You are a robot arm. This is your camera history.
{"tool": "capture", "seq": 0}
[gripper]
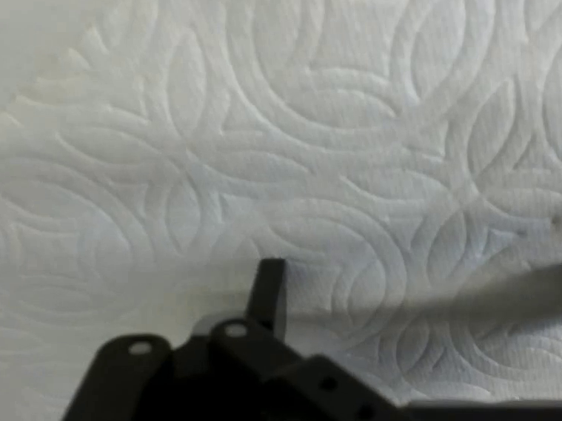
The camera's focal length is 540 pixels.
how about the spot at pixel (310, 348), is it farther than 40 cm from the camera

Nope

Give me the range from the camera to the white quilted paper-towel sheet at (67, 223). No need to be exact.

16 cm

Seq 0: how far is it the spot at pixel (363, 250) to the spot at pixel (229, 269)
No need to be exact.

4 cm

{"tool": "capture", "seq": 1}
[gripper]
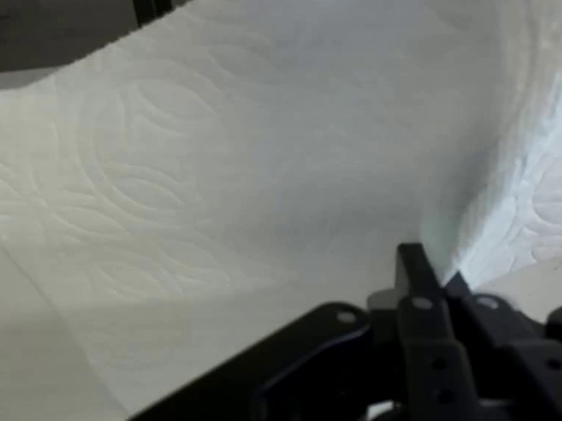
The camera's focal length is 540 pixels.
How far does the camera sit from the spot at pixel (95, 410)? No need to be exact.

25 cm

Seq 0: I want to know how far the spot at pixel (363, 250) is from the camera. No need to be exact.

16 cm

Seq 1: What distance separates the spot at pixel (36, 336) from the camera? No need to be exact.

23 cm

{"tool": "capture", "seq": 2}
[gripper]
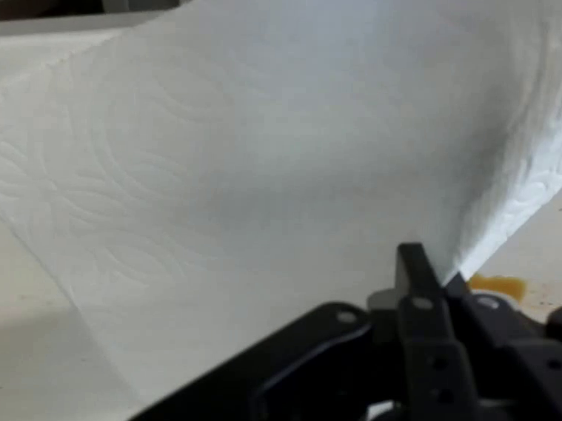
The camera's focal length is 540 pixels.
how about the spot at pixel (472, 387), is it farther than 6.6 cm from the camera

Yep

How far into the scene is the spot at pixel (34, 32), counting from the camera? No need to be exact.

19 cm

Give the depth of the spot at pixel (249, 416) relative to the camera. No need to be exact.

9 cm

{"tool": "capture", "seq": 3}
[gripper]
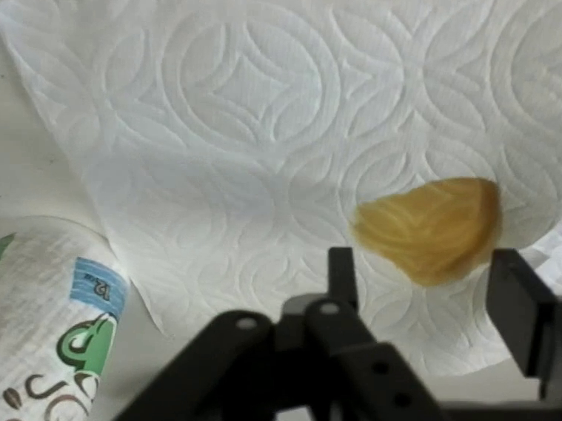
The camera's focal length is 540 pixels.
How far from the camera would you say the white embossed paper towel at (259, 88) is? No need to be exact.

19 cm

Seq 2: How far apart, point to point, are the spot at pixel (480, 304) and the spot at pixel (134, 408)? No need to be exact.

20 cm

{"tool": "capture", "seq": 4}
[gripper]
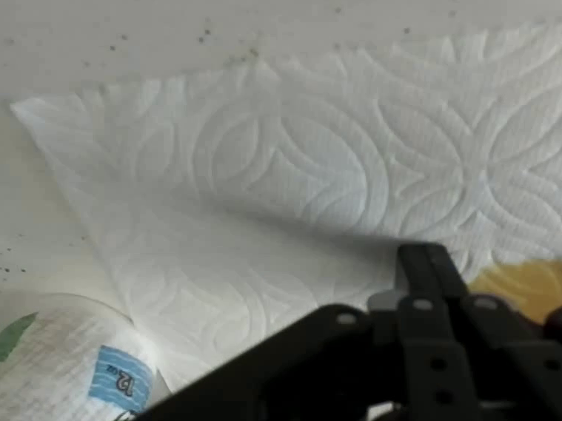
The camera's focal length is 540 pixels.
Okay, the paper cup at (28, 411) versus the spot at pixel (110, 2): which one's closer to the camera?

The spot at pixel (110, 2)

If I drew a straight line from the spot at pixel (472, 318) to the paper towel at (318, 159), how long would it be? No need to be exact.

6 cm

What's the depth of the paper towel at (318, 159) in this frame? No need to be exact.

16 cm

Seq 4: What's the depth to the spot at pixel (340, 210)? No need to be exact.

16 cm

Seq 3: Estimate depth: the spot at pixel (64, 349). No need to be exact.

20 cm

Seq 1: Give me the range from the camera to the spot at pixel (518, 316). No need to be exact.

12 cm

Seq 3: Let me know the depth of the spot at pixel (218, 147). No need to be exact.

20 cm

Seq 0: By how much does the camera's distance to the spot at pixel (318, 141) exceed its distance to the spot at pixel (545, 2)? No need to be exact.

2 cm

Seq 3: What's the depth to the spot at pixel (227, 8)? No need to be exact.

17 cm

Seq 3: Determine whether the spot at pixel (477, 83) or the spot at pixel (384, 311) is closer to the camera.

The spot at pixel (477, 83)

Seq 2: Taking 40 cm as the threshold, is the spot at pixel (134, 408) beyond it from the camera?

Nope

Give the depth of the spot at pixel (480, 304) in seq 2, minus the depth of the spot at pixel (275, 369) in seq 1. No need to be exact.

2 cm

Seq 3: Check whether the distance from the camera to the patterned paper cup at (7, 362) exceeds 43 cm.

Nope

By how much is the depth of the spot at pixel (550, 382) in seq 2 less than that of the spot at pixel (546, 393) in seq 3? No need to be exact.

3 cm

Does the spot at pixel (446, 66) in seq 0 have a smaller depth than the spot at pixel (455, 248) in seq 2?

Yep

